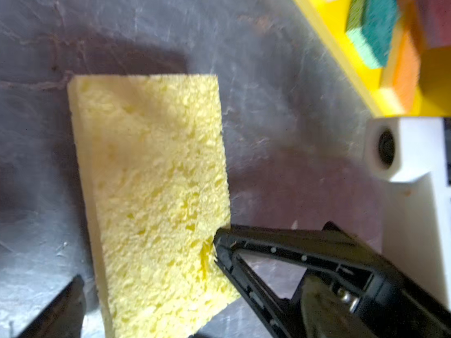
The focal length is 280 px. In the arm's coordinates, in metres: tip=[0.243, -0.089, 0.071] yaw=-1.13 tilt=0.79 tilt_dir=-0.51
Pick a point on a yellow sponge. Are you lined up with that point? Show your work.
Yellow sponge: at (151, 198)
Where the gripper would land if it went straight down: (144, 261)
Offset right in the picture ~ 0.005 m
Offset up in the picture ~ 0.024 m
Picture right, in the arm's axes = (cos(yaw), sin(yaw)) = (cos(-1.13), sin(-1.13)) = (0.427, -0.904)
Picture up, in the arm's axes = (-sin(yaw), cos(yaw)) = (0.904, 0.427)
Move = offset right * picture right + offset up * picture up = 0.005 * (0.427, -0.904) + 0.024 * (0.904, 0.427) = (0.024, 0.006) m
New position = tip + move = (0.243, -0.089) + (0.024, 0.006) = (0.267, -0.083) m
Length of the move = sqrt(0.024**2 + 0.006**2) = 0.025 m
Lined up (within 0.02 m)? 0.025 >= 0.02, so no
